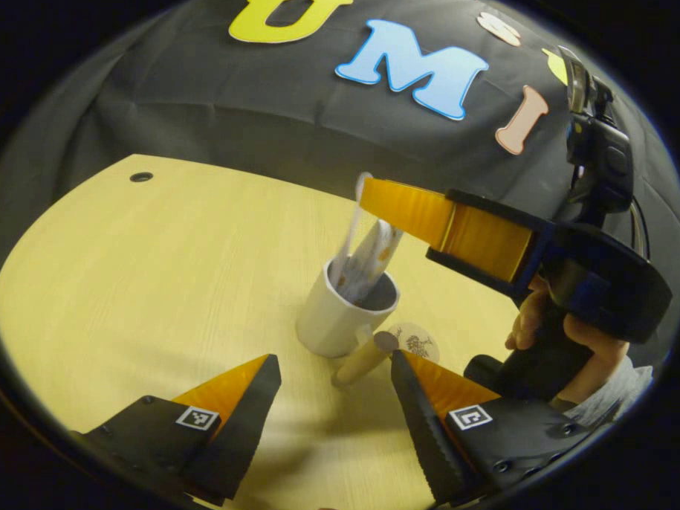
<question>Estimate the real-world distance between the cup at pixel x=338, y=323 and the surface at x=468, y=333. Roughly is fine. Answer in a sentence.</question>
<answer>The cup at pixel x=338, y=323 and the surface at x=468, y=333 are 298mm apart.</answer>
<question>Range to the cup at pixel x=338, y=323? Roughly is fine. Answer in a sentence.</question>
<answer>The range from the camera to the cup at pixel x=338, y=323 is 202mm.</answer>
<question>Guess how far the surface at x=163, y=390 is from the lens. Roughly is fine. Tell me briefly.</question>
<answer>The depth at the surface at x=163, y=390 is 128mm.</answer>
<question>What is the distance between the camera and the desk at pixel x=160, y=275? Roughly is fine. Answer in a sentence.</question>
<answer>Looking through the camera, the desk at pixel x=160, y=275 is about 223mm away.</answer>
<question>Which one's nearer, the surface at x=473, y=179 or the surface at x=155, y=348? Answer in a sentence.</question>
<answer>Between the surface at x=473, y=179 and the surface at x=155, y=348, the one closer to the camera is the surface at x=155, y=348.</answer>
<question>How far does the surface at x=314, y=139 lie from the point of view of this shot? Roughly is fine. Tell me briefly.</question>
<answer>The surface at x=314, y=139 appears at a camera distance of 542mm.</answer>
